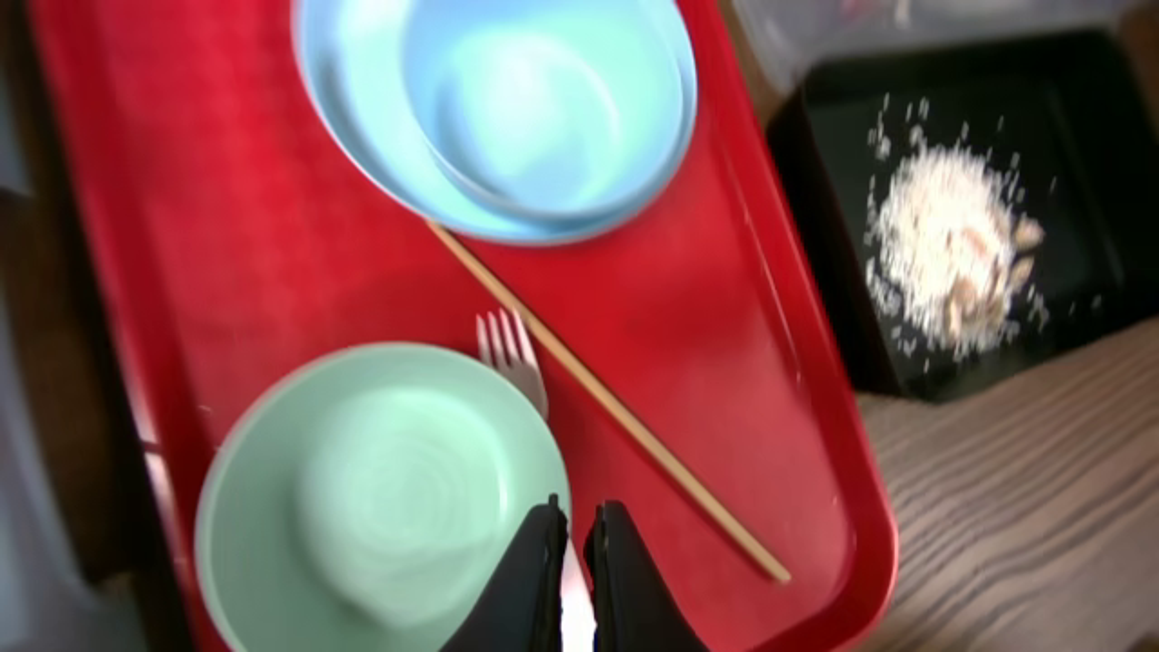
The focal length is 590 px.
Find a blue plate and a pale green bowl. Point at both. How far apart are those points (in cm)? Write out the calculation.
Blue plate: at (348, 29), depth ≈ 26.1 cm
Pale green bowl: at (388, 462), depth ≈ 24.2 cm
Offset in the image plane ≈ 19.1 cm
Depth offset = 26.1 - 24.2 = 1.9 cm
Distance = √(offset in the image plane² + depth offset²) = √(19.1² + 1.9²) = 19.2 cm
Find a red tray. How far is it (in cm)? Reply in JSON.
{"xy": [267, 263], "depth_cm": 24.4}
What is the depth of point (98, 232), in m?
0.219
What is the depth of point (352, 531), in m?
0.235
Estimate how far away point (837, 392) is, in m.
0.298
